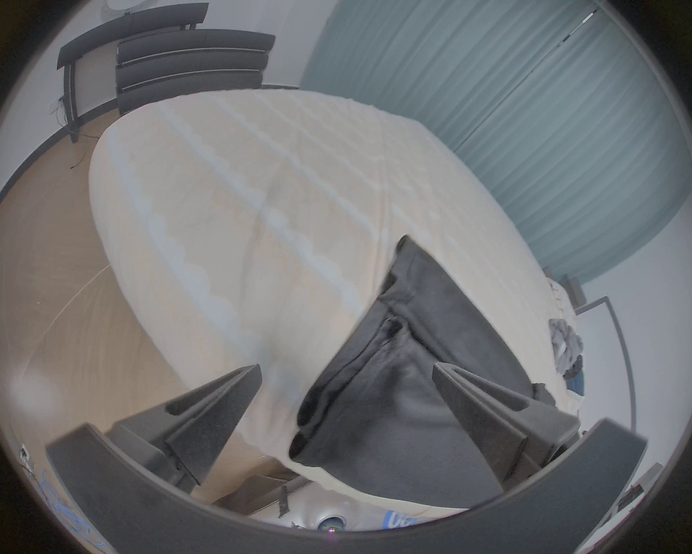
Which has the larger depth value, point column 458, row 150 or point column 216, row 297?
Point column 458, row 150.

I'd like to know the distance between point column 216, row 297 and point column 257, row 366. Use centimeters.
5.0 cm.

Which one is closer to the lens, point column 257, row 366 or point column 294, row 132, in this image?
Point column 257, row 366.

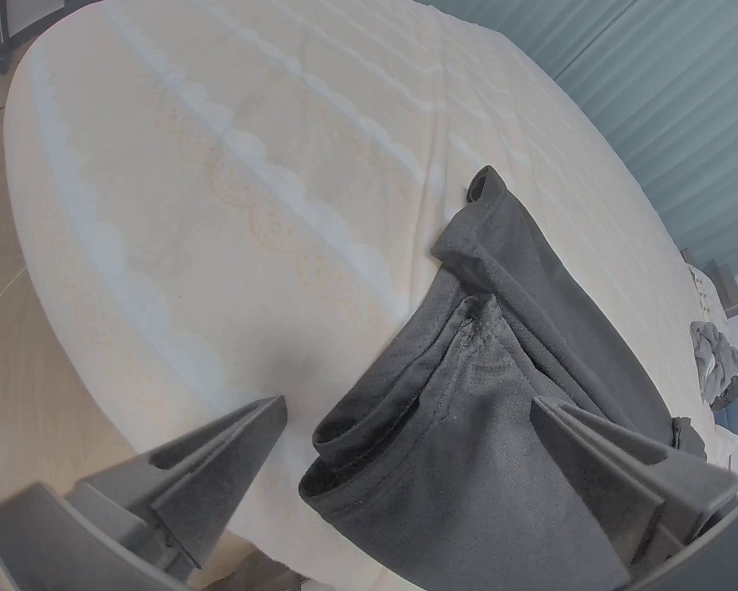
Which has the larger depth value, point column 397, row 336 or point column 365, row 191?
Point column 365, row 191.

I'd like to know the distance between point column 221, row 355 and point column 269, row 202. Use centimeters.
6.5 cm.

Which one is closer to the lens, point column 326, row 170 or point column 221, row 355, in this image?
Point column 221, row 355.

